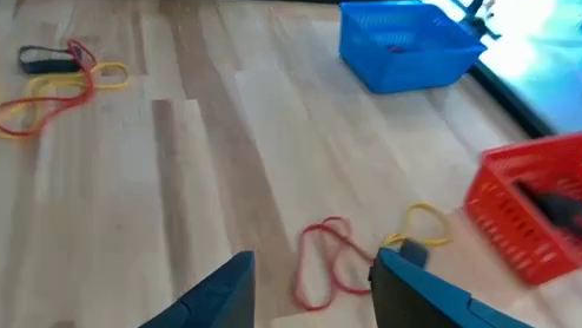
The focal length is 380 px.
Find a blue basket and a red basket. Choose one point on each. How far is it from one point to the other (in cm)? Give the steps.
Blue basket: pixel (383, 28), depth ≈ 48.9 cm
Red basket: pixel (569, 165), depth ≈ 37.5 cm
Gap in the image plane ≈ 24.1 cm
Depth gap = 48.9 - 37.5 = 11.4 cm
Distance = √(gap in the image plane² + depth gap²) = √(24.1² + 11.4²) = 26.7 cm
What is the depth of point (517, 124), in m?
0.451
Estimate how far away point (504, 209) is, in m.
0.301
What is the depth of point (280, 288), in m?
0.263
